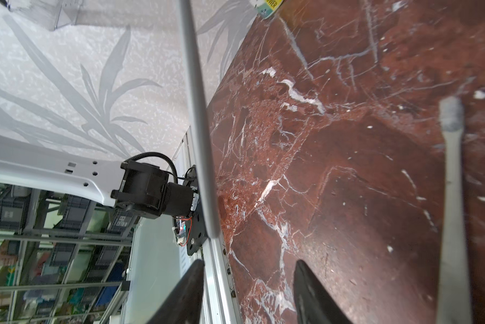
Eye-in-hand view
The grey toothbrush lies roughly 0.117 m from the fingertips.
